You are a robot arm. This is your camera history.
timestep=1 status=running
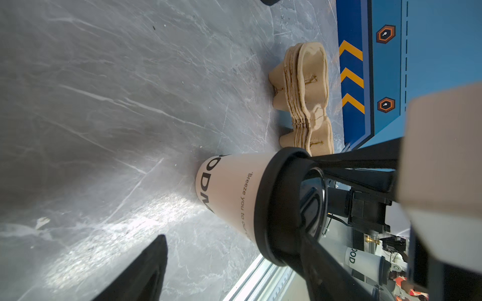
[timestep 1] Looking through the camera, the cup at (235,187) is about 13.8 cm away.
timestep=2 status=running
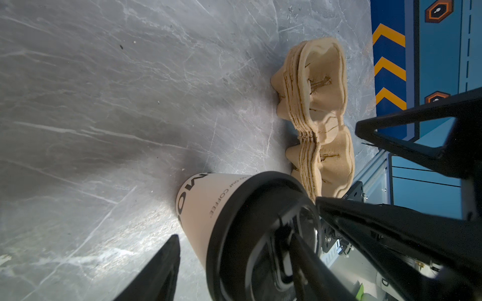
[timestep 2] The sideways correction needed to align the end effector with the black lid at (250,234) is 0.7 cm to the right.
